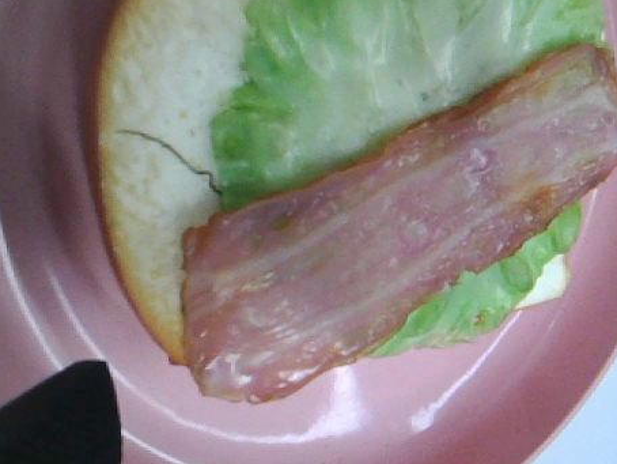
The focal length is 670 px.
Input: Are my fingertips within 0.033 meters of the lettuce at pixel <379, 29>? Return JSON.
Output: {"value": false}
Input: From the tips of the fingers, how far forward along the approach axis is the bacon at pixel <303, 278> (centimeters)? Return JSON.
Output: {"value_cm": 3.4}
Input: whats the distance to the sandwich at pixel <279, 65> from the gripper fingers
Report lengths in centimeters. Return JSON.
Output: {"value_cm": 7.2}
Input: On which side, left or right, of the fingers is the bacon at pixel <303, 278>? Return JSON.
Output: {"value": "left"}
